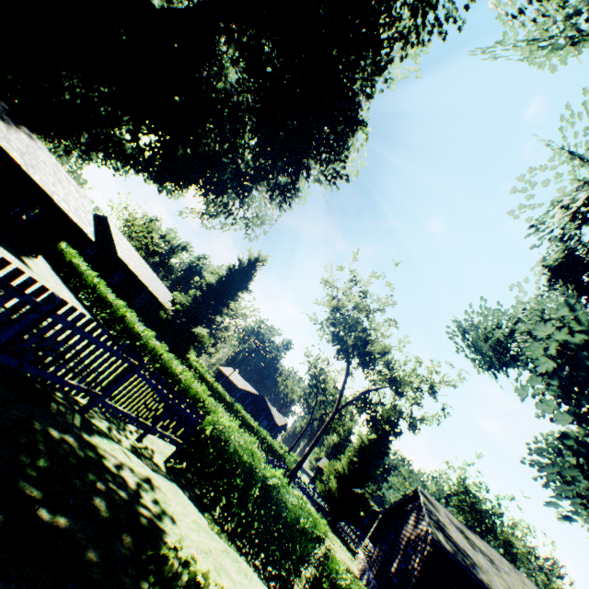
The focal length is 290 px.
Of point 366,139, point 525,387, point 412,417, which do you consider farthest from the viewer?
point 412,417

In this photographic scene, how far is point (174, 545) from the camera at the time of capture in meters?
3.57

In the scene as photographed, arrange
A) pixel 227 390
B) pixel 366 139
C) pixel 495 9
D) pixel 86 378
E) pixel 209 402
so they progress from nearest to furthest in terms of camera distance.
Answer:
pixel 86 378 → pixel 495 9 → pixel 366 139 → pixel 209 402 → pixel 227 390

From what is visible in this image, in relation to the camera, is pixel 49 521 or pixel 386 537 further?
pixel 386 537

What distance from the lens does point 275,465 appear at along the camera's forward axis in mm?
26625

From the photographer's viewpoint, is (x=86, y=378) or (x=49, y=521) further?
(x=86, y=378)

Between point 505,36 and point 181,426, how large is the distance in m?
17.3

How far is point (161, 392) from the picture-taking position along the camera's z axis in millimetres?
7250

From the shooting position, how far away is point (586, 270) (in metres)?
11.7

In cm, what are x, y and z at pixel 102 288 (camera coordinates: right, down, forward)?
(-1517, -47, 2328)

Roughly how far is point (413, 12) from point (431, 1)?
1.99 feet

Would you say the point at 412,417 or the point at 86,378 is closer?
the point at 86,378

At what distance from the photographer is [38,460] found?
3.12 metres

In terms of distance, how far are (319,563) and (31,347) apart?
10.1 meters

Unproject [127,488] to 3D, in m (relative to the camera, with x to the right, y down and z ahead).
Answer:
(-2.34, 2.72, 4.13)

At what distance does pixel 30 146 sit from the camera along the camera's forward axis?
19.7 metres

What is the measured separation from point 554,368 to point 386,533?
52.7 feet

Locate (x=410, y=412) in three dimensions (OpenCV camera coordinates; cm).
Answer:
(1070, 1087, 2706)

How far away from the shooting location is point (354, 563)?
78.3 ft

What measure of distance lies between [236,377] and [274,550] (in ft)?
236

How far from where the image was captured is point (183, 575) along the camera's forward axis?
3.22m

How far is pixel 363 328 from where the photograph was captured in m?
29.5

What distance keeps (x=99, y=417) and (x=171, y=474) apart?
3.44m
